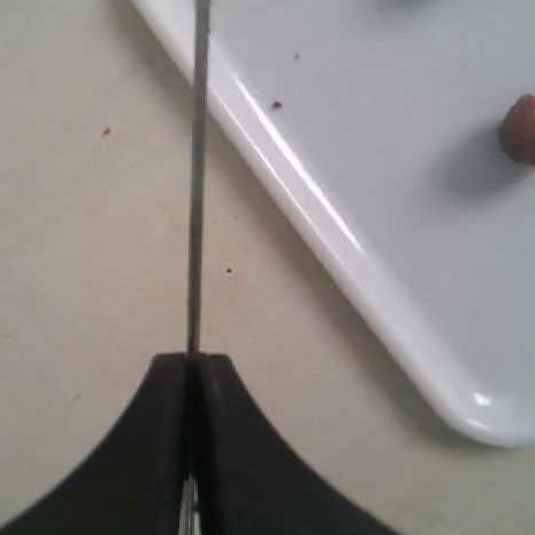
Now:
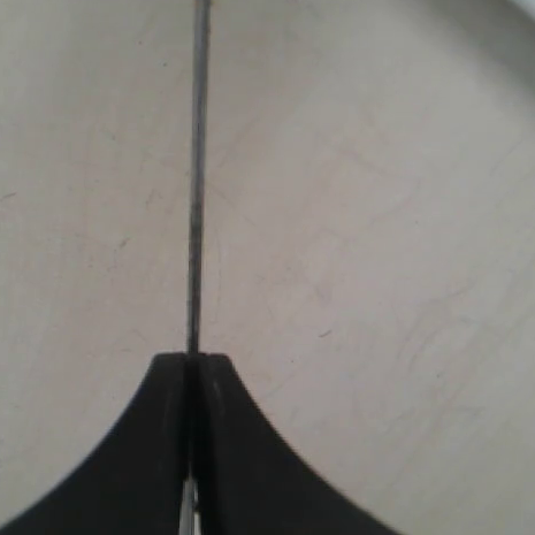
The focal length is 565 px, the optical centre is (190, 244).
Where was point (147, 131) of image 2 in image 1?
[115, 327]
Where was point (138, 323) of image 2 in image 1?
[71, 457]
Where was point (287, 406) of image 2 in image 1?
out of view
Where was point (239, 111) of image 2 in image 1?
[182, 337]
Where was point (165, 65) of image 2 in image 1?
[139, 289]
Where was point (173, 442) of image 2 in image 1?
on the gripper
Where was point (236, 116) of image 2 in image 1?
[178, 339]
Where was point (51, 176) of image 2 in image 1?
[41, 333]
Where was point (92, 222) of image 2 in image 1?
[59, 374]
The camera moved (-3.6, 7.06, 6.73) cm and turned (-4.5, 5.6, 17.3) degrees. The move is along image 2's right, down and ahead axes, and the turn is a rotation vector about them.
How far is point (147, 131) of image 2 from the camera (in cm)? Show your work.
Same point in image 1: (115, 327)
Lens distortion: small
With the camera's turn undone = (115, 327) rotated by (4.5, -5.6, -17.3) degrees = (82, 311)
Parallax in y = 311 - 131 = 180 px
Pixels from centre = 311 - 244 = 67 px
Depth = (focal length * move down - pixels from centre * move ahead) / parallax = (565 * 7.06 - 67 * 6.73) / 180 = (3988.9 - 450.91) / 180 = 3537.99 / 180 = 19.7 cm
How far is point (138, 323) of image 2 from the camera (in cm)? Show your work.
Same point in image 1: (71, 457)
Lens distortion: small
With the camera's turn undone = (71, 457) rotated by (4.5, -5.6, -17.3) degrees = (79, 445)
Parallax in y = 445 - 323 = 122 px
Pixels from centre = 445 - 244 = 201 px
Depth = (focal length * move down - pixels from centre * move ahead) / parallax = (565 * 7.06 - 201 * 6.73) / 122 = (3988.9 - 1352.73) / 122 = 2636.17 / 122 = 21.6 cm
